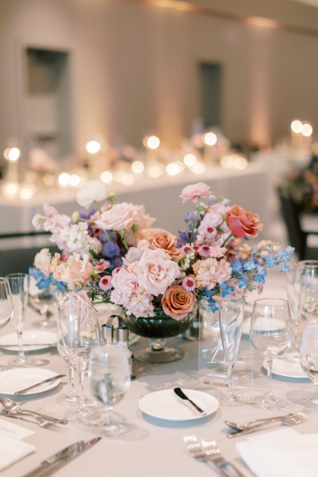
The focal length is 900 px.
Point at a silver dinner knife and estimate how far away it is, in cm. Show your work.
Pixel: (39, 384)
Edge pixels: (15, 394), (65, 374)
Span in the image = √((65 − 15)² + (394 − 374)²) = 54 px
Actual span ≈ 11.0 cm
Distance = focal length × actual span / span in the image = 900 × 11.0 / 54 = 183.3 cm
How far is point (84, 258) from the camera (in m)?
1.905
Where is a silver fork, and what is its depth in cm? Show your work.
Pixel: (284, 420)
Edge pixels: (227, 436), (309, 412)
Span in the image = √((309 − 227)² + (436 − 412)²) = 85 px
Actual span ≈ 15.9 cm
Distance = focal length × actual span / span in the image = 900 × 15.9 / 85 = 168.4 cm
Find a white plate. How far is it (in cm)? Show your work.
Pixel: (177, 405)
Edge pixels: (139, 405), (218, 404)
Span in the image = √((218 − 139)² + (405 − 404)²) = 79 px
Actual span ≈ 14.9 cm
Distance = focal length × actual span / span in the image = 900 × 14.9 / 79 = 169.7 cm
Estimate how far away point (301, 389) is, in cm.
185.3
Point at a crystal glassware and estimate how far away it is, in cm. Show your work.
Pixel: (82, 362)
Edge pixels: (82, 422), (87, 306)
Span in the image = √((87 − 82)² + (422 − 306)²) = 116 px
Actual span ≈ 22.2 cm
Distance = focal length × actual span / span in the image = 900 × 22.2 / 116 = 172.2 cm
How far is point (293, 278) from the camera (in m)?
2.102
